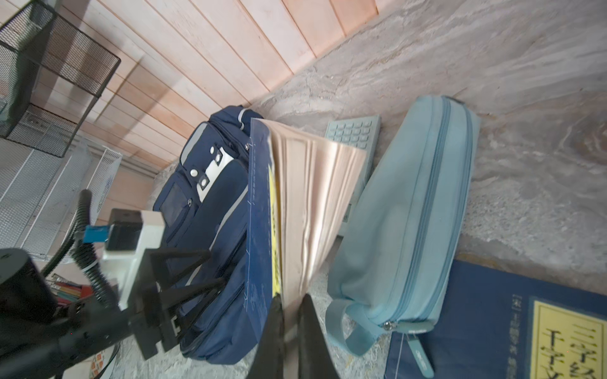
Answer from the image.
The estimated depth of the surface at <181, 326> from the camera is 236 mm.
Of the surface at <284, 215> and the surface at <331, 111>, the more remote from the camera is the surface at <331, 111>.
Looking through the camera, the surface at <443, 148> is about 202 mm away.
Looking through the camera, the surface at <316, 164> is about 87 mm away.
The depth at the surface at <170, 282> is 282 mm.
From the lens, the surface at <215, 216> is about 375 mm away.
